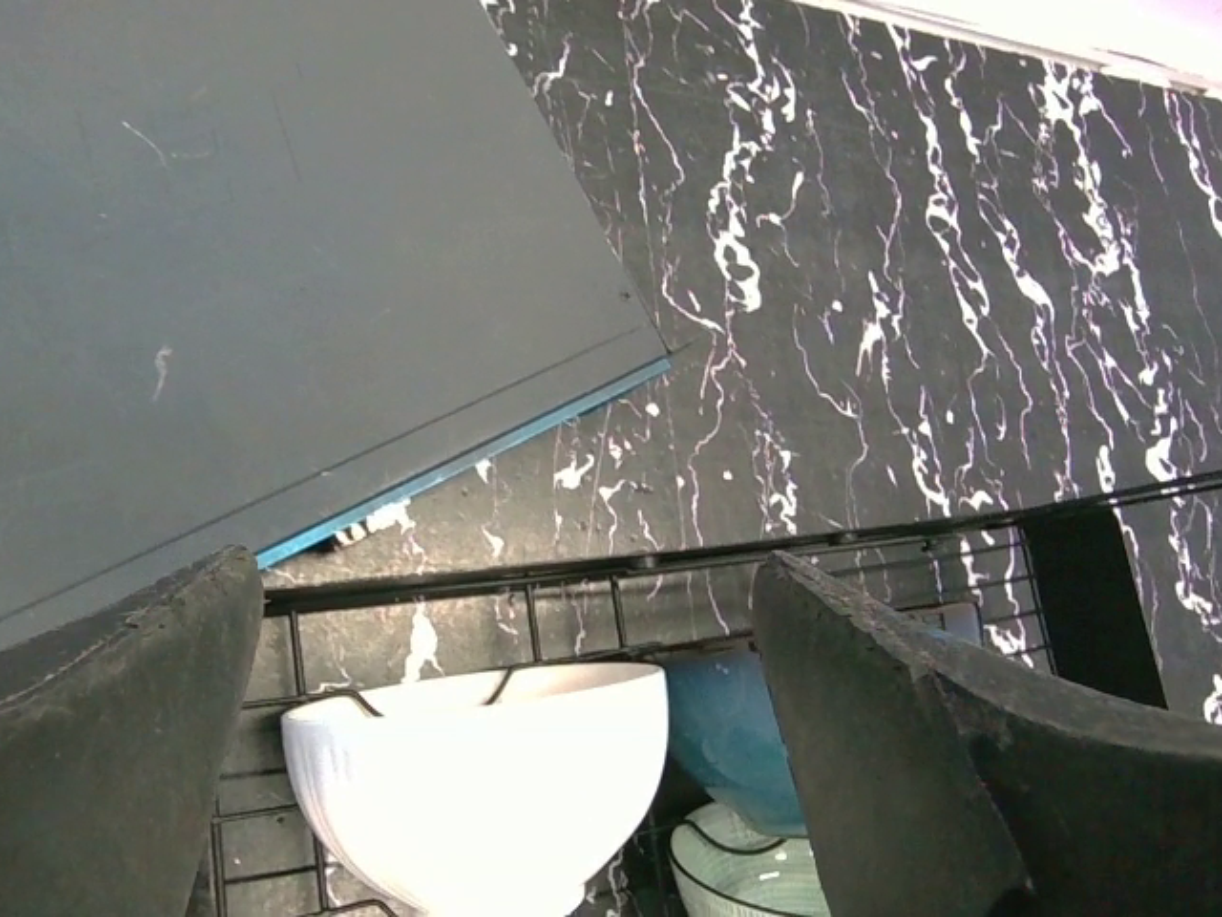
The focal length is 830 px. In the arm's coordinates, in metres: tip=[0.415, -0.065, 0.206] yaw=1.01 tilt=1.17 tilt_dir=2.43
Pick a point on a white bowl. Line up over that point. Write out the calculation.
White bowl: at (474, 803)
Where the gripper would land: (338, 633)
Offset right in the picture ≈ 0.021 m
Offset up in the picture ≈ -0.050 m
Picture right, in the arm's axes = (cos(yaw), sin(yaw)) = (cos(1.01), sin(1.01)) = (0.532, 0.847)
Picture up, in the arm's axes = (-sin(yaw), cos(yaw)) = (-0.847, 0.532)
Move = offset right · picture right + offset up · picture up = 0.021 · (0.532, 0.847) + (-0.050) · (-0.847, 0.532) = (0.054, -0.009) m
Goal = tip + move = (0.415, -0.065) + (0.054, -0.009) = (0.469, -0.074) m
Length of the move = √(0.054² + (-0.009)²) = 0.055 m
Already lined up (within 0.02 m)? 0.055 ≥ 0.02, so no
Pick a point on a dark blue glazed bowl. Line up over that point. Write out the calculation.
Dark blue glazed bowl: at (726, 746)
Where the gripper would land: (338, 633)
Offset right in the picture ≈ 0.109 m
Offset up in the picture ≈ -0.038 m
Picture right, in the arm's axes = (cos(yaw), sin(yaw)) = (cos(1.01), sin(1.01)) = (0.532, 0.847)
Picture up, in the arm's axes = (-sin(yaw), cos(yaw)) = (-0.847, 0.532)
Move = offset right · picture right + offset up · picture up = 0.109 · (0.532, 0.847) + (-0.038) · (-0.847, 0.532) = (0.090, 0.072) m
Goal = tip + move = (0.415, -0.065) + (0.090, 0.072) = (0.505, 0.007) m
Length of the move = √(0.090² + 0.072²) = 0.115 m
Already lined up (within 0.02 m)? 0.115 ≥ 0.02, so no
